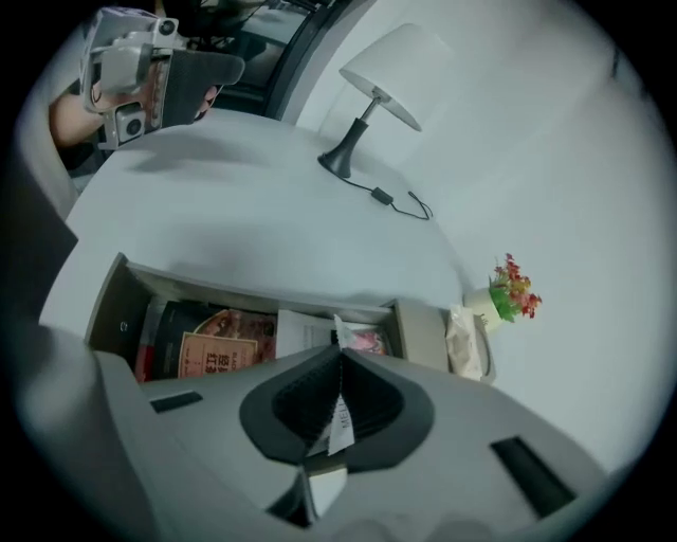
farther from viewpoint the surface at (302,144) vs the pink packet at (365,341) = surface at (302,144)
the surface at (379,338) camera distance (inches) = 5.3
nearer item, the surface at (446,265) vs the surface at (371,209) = surface at (371,209)
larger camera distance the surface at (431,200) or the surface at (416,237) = surface at (431,200)
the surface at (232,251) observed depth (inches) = 5.8
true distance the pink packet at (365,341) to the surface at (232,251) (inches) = 6.2
